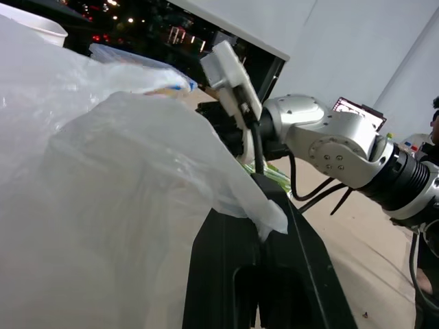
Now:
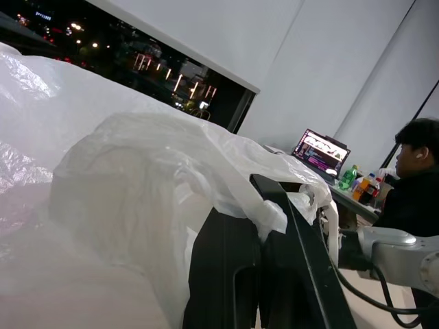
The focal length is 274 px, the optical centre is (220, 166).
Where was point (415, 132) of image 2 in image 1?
out of view
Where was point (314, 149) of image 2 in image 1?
hidden
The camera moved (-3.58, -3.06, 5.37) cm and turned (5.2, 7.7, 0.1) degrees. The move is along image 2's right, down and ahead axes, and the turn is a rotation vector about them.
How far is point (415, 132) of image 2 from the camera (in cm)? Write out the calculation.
Same point in image 1: out of view, so can't triangulate
Depth by eye ≈ 96.7 cm
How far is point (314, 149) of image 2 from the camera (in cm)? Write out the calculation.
Same point in image 1: hidden, so can't triangulate
Depth by eye ≈ 166.9 cm
